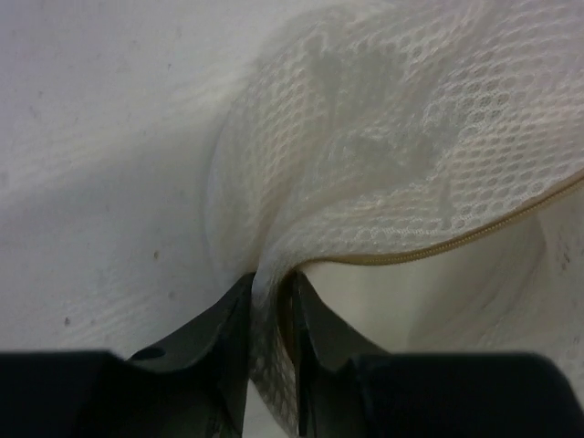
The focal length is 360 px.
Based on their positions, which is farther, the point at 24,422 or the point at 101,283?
the point at 101,283

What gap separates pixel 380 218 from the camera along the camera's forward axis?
13.8 cm

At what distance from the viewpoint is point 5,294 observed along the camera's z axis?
0.436 ft

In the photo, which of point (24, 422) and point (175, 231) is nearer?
point (24, 422)

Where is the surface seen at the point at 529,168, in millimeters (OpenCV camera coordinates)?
(90, -21, 137)

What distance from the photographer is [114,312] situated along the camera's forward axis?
14.3 centimetres

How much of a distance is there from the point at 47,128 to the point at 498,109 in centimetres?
16.8

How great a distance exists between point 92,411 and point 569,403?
4.3 cm

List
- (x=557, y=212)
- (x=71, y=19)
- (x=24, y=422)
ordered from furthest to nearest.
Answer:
(x=557, y=212) → (x=71, y=19) → (x=24, y=422)

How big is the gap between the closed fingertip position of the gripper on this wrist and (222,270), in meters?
0.02

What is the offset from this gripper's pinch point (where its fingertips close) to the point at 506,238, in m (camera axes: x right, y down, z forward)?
(0.113, -0.016, 0.028)

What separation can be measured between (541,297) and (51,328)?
8.76 inches

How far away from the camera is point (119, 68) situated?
4.98 inches

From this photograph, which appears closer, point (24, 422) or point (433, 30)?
point (24, 422)

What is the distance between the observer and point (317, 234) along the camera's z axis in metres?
0.14

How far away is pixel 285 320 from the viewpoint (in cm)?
12.8

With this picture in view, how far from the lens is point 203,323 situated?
0.308ft

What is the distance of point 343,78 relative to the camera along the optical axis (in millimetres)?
140

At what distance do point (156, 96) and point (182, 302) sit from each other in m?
0.08

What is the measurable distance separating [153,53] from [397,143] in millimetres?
98

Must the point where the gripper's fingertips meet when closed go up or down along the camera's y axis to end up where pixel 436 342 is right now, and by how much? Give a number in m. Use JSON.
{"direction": "down", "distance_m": 0.038}

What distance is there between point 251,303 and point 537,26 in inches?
5.92

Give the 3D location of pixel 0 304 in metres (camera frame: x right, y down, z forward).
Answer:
(-0.113, 0.031, 0.133)

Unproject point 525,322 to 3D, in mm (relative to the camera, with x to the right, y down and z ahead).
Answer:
(114, 51, 177)

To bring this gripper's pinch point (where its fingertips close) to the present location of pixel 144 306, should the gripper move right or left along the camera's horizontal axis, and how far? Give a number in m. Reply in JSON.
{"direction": "left", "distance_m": 0.055}

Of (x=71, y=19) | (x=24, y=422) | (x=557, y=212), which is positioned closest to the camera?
(x=24, y=422)

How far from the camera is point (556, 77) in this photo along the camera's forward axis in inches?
5.36
